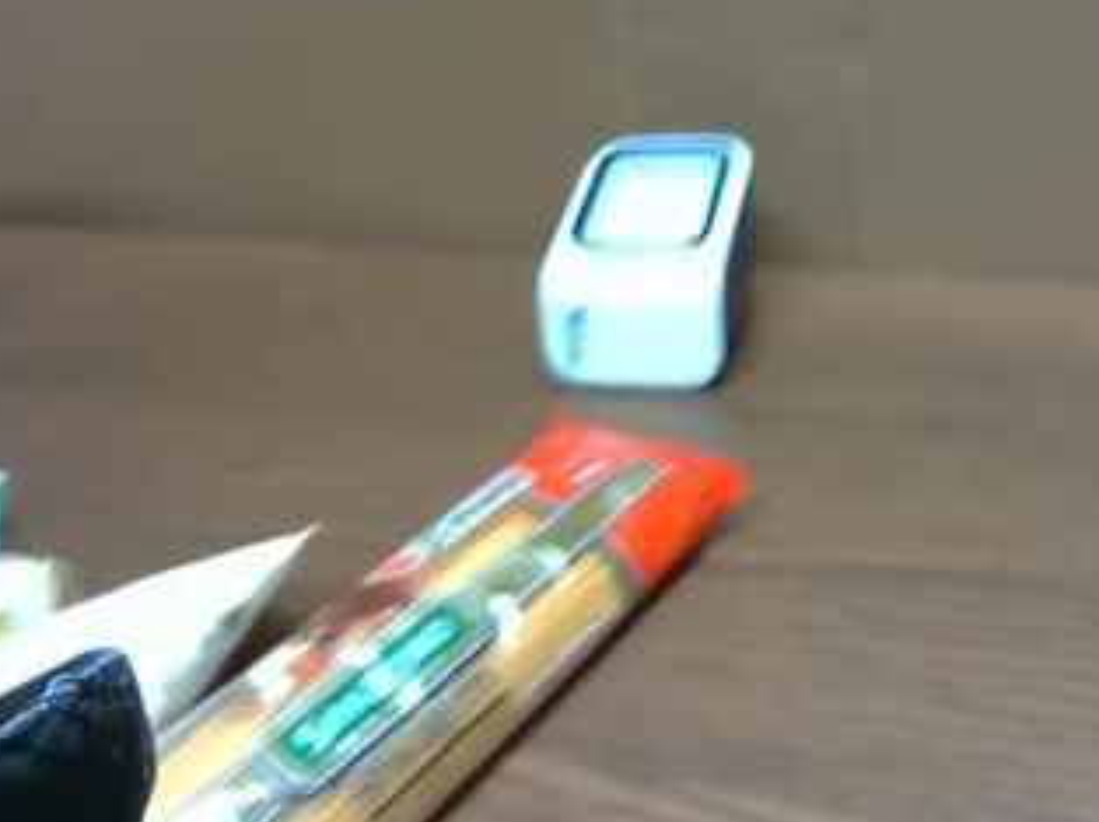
**Please work out how wide the scanner @ [645, 260] is. Use meters. Reply in plain English.**
For the scanner @ [645, 260], the width is 0.096 metres.

**What's the distance from my viewpoint to the scanner @ [645, 260], in meters? Reply in plain English.**
Relative to the camera, the scanner @ [645, 260] sits at a depth of 0.544 metres.

**Work out how far the spaghetti pack @ [456, 638] is from the camera's viewpoint. Use meters. Reply in plain English.**
The spaghetti pack @ [456, 638] appears at a camera distance of 0.346 metres.

